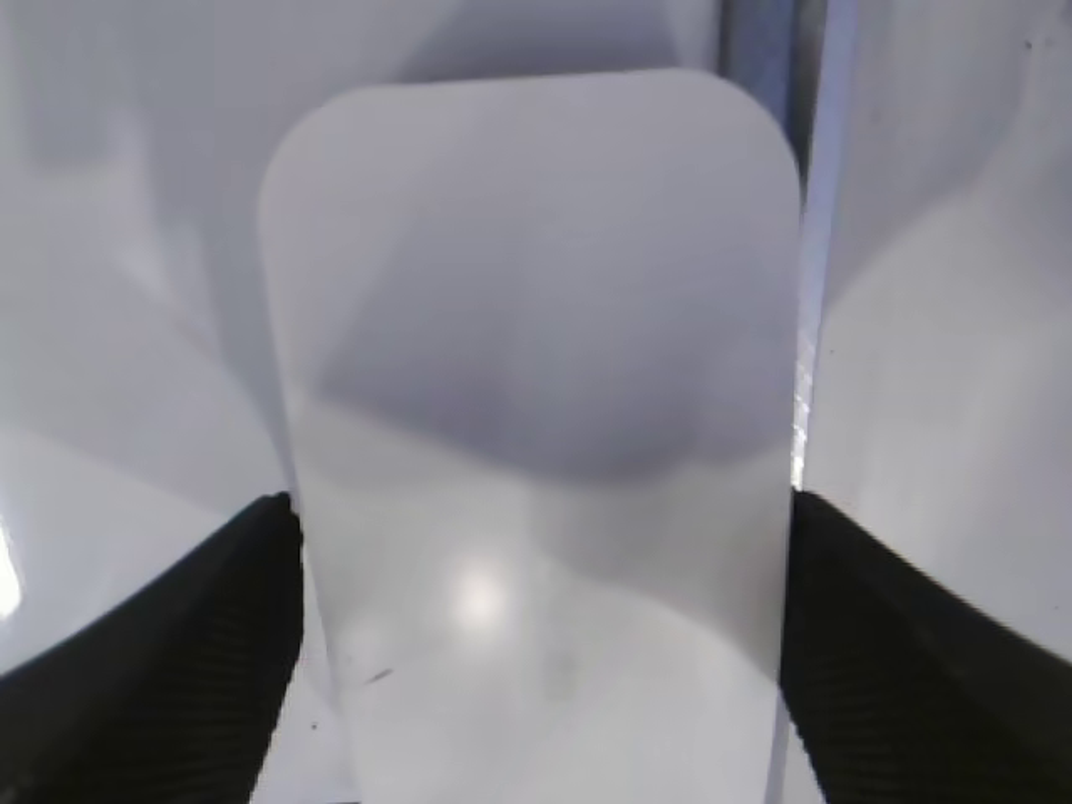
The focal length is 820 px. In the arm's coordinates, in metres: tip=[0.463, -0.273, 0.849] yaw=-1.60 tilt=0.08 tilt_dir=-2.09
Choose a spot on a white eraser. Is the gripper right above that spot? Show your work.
White eraser: pixel (536, 421)
Spot straight below the gripper: (532, 543)
Error right in the picture ≈ 0.000 m
Error up in the picture ≈ 0.028 m
Picture right, in the arm's axes = (cos(yaw), sin(yaw)) = (cos(-1.60), sin(-1.60)) = (-0.029, -1.000)
Picture up, in the arm's axes = (-sin(yaw), cos(yaw)) = (1.000, -0.029)
Move = error right * picture right + error up * picture up = 0.000 * (-0.029, -1.000) + 0.028 * (1.000, -0.029) = (0.028, -0.001) m
Goal = tip + move = (0.463, -0.273) + (0.028, -0.001) = (0.491, -0.274) m
Length of the move = sqrt(0.028^2 + (-0.001)^2) = 0.028 m
Lined up (within 0.02 m)? 0.028 >= 0.02, so no
